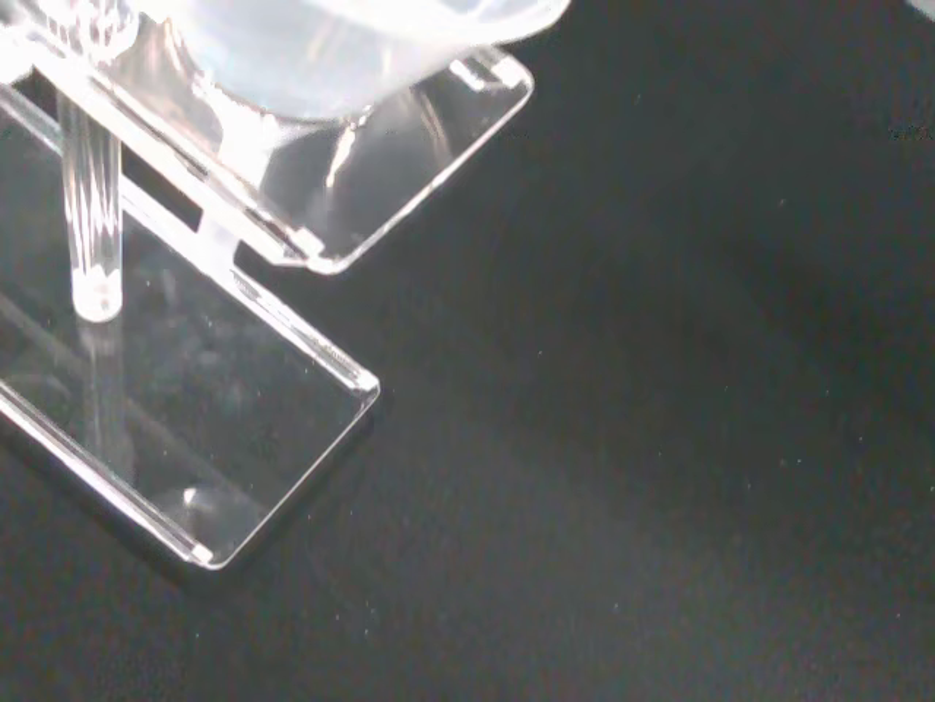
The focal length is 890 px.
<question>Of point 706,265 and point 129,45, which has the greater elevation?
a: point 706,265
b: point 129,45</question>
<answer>b</answer>
